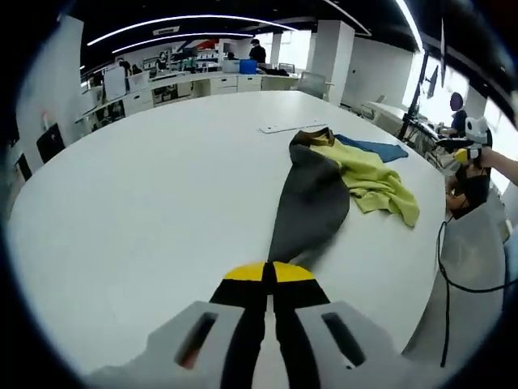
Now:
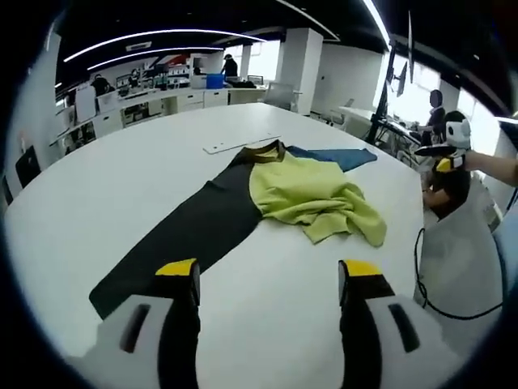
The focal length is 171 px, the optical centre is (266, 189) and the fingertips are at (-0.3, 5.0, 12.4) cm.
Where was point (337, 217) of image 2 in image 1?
[382, 197]
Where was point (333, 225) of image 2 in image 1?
[378, 202]
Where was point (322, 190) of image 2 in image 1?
[370, 174]
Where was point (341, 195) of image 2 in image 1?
[385, 180]
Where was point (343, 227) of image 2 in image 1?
[386, 205]
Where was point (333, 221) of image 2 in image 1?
[379, 199]
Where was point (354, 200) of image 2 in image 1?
[397, 185]
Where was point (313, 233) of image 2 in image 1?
[363, 205]
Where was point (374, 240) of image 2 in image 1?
[409, 221]
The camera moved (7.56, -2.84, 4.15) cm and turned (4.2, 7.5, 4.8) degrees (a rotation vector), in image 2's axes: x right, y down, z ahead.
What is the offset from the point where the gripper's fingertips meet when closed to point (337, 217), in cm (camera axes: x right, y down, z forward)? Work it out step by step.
Match in image 1: (382, 197)
Lens distortion: too large to triangulate
Estimated depth ≈ 27.5 cm
Right of the camera ≈ 12.3 cm
Down from the camera ≈ 4.8 cm
From the fingertips = (right, down, depth) - fingertips = (12.3, 4.8, 27.5) - (-0.3, 5.0, 12.4) = (12.6, -0.2, 15.1) cm
Between the fingers? no
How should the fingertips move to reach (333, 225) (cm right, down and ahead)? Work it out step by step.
Match in image 1: (378, 202)
Lens distortion: significant, but it mostly cancels in the depth
Corrected for the turn = (378, 202) rotated by (-4.2, -7.5, -4.8) degrees = (350, 205)
Disparity in y = 205 - 225 = -20 px
Pixels from centre = 205 - 189 = 16 px
Depth = (focal length × move down - pixels from centre × move ahead) / disparity = (171 × (-2.84) - 16 × 4.15) / (-20) = (-485.64 - 66.4) / (-20) = -552.04 / (-20) = 27.6 cm
Right of the camera ≈ 11.5 cm
Down from the camera ≈ 6.2 cm
From the fingertips = (right, down, depth) - fingertips = (11.5, 6.2, 27.6) - (-0.3, 5.0, 12.4) = (11.8, 1.2, 15.2) cm
Between the fingers? no
